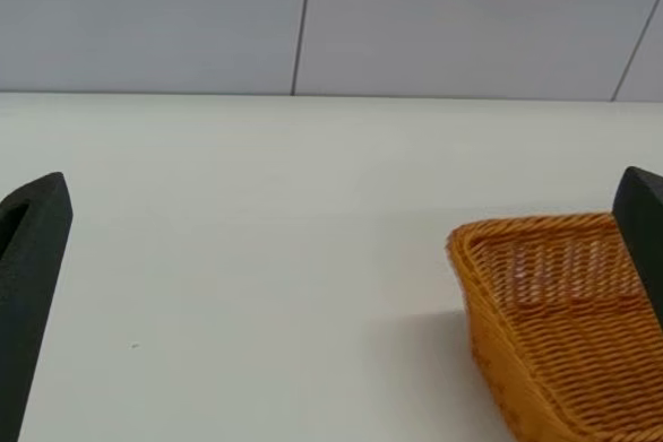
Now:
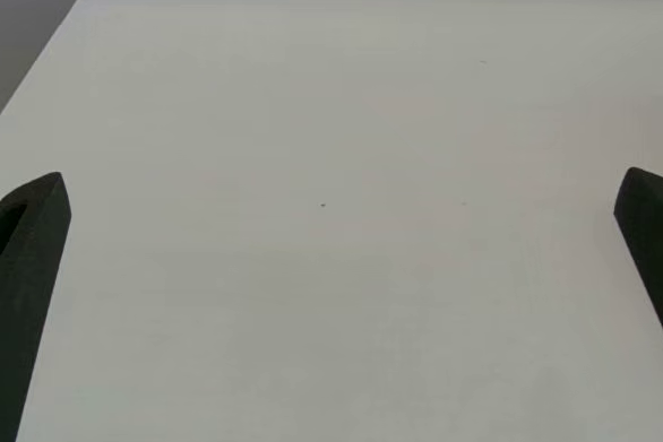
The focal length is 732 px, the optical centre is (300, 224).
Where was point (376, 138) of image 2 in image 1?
[178, 267]
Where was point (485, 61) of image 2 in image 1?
[275, 177]
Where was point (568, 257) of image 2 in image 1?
[340, 377]
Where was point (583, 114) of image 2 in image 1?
[355, 231]
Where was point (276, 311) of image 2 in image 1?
out of view
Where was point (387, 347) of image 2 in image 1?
out of view
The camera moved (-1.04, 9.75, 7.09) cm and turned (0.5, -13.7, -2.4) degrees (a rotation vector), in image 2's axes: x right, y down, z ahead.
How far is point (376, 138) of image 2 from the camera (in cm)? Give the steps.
Same point in image 1: (178, 267)
Lens distortion: small
With the camera's turn undone = (178, 267) rotated by (-0.5, 13.7, 2.4) degrees = (352, 271)
Shift in y = 271 - 138 = 133 px
Pixels from centre = 271 - 224 = 47 px
Depth = (focal length * move down - pixels from centre * move ahead) / shift = (732 * 9.75 - 47 * 7.09) / 133 = (7137 - 333.23) / 133 = 6803.77 / 133 = 51.2 cm
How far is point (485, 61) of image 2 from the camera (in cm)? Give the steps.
Same point in image 1: (275, 177)
Lens distortion: small
With the camera's turn undone = (275, 177) rotated by (-0.5, 13.7, 2.4) degrees = (454, 185)
Shift in y = 185 - 61 = 124 px
Pixels from centre = 185 - 224 = -39 px
Depth = (focal length * move down - pixels from centre * move ahead) / shift = (732 * 9.75 - (-39) * 7.09) / 124 = (7137 - (-276.51)) / 124 = 7413.51 / 124 = 59.8 cm
